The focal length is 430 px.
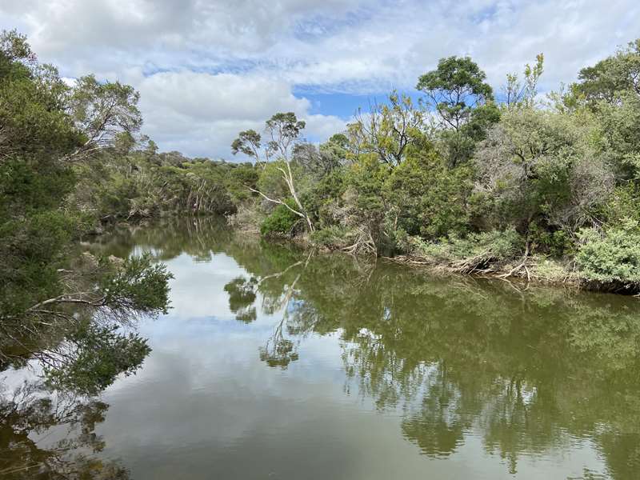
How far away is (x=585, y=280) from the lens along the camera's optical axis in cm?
1636

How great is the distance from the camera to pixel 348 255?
27.2 m

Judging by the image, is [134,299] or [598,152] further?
[598,152]

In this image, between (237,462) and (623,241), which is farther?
(623,241)

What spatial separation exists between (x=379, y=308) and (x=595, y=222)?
942 cm

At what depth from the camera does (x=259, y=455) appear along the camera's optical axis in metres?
6.07

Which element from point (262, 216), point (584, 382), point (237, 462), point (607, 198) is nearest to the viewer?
point (237, 462)

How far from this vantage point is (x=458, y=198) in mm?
20750

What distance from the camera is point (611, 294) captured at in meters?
15.8

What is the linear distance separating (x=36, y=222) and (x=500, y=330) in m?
11.1

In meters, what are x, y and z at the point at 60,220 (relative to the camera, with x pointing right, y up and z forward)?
(-4.03, 0.30, 6.71)

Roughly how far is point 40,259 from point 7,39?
392 centimetres

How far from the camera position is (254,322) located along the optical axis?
43.5 feet

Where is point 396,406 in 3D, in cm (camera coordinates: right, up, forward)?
(134, -293, 759)

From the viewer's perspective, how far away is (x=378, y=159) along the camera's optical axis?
25906mm

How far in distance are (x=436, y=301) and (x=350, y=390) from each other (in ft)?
25.9

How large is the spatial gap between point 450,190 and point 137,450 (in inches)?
699

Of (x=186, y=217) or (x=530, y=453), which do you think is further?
(x=186, y=217)

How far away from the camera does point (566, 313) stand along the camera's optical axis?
13.5 metres

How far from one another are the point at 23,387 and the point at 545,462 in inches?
340

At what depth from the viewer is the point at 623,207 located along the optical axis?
51.2 ft

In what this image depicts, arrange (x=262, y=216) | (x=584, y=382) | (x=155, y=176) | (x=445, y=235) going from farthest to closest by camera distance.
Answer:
(x=155, y=176) > (x=262, y=216) > (x=445, y=235) > (x=584, y=382)

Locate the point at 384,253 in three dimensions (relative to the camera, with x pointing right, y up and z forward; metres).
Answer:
(3.84, -0.79, 25.77)
